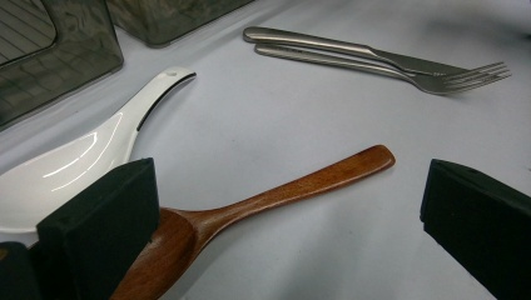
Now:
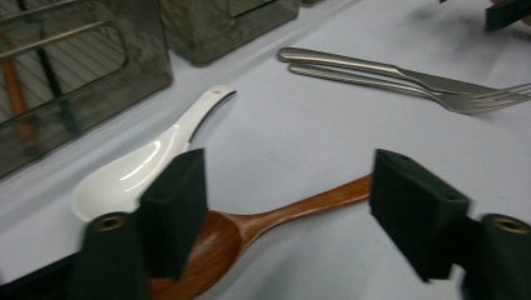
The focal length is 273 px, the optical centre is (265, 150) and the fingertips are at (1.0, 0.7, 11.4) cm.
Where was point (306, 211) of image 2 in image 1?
[271, 204]
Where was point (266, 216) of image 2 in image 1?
[225, 211]
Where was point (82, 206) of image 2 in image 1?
out of view
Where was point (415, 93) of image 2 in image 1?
[389, 74]
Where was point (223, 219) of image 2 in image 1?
[175, 216]
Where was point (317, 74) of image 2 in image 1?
[287, 55]
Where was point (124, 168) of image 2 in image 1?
[51, 164]
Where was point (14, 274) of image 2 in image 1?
out of view
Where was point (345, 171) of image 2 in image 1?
[315, 158]
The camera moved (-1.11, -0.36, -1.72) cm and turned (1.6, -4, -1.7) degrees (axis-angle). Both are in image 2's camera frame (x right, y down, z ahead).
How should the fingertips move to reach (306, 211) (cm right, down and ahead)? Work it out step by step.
Same point in image 1: (271, 204)
Lens distortion: small
With the camera's turn undone = (271, 204) rotated by (-1.6, 4, 1.7) degrees = (288, 213)
Parallax in x = 288 − 306 = -18 px
Pixels from centre = 288 − 265 = 23 px
Depth = (focal length × move right − pixels from centre × move ahead) ÷ parallax = (273 × (-1.11) − 23 × (-1.72)) ÷ (-18) = (-303.03 − (-39.56)) ÷ (-18) = -263.47 ÷ (-18) = 14.6 cm
Right of the camera = (x − centre x) × depth ÷ focal length = (306 − 265) × 14.6 ÷ 273 = 2.2 cm
Down from the camera = (y − centre y) × depth ÷ focal length = (211 − 150) × 14.6 ÷ 273 = 3.3 cm
From the fingertips = (right, down, depth) − fingertips = (2.2, 3.3, 14.6) − (1.0, 0.7, 11.4) = (1.2, 2.6, 3.2) cm
Between the fingers? no
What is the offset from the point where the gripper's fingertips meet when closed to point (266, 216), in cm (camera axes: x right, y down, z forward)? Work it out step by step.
Same point in image 1: (225, 211)
Lens distortion: small
With the camera's turn undone = (225, 211) rotated by (-1.6, 4, 1.7) degrees = (242, 218)
Parallax in x = 242 − 266 = -24 px
Pixels from centre = 242 − 265 = -23 px
Depth = (focal length × move right − pixels from centre × move ahead) ÷ parallax = (273 × (-1.11) − (-23) × (-1.72)) ÷ (-24) = (-303.03 − 39.56) ÷ (-24) = -342.59 ÷ (-24) = 14.3 cm
Right of the camera = (x − centre x) × depth ÷ focal length = (266 − 265) × 14.3 ÷ 273 = 0.1 cm
Down from the camera = (y − centre y) × depth ÷ focal length = (216 − 150) × 14.3 ÷ 273 = 3.5 cm
From the fingertips = (right, down, depth) − fingertips = (0.1, 3.5, 14.3) − (1.0, 0.7, 11.4) = (-0.9, 2.8, 2.9) cm
Between the fingers? no
